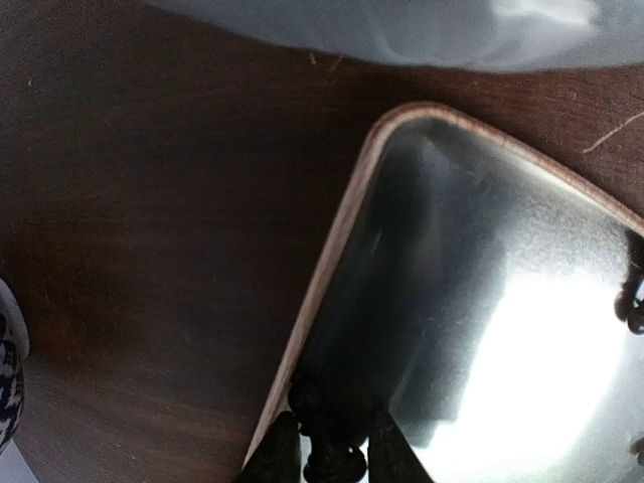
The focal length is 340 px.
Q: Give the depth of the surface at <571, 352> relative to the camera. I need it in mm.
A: 78 mm.
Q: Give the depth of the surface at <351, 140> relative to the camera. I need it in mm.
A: 77 mm.
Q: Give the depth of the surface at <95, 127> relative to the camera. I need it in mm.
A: 88 mm.
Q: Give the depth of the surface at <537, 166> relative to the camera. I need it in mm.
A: 69 mm.
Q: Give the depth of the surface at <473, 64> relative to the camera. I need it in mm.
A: 67 mm.
